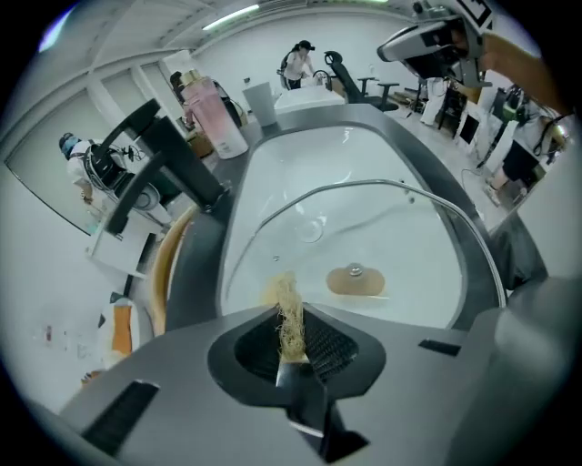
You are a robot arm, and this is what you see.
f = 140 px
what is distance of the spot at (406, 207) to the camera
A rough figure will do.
About 18 cm.
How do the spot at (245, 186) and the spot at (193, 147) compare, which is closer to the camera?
The spot at (245, 186), I think.
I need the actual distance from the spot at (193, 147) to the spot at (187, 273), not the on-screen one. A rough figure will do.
Around 308 cm.
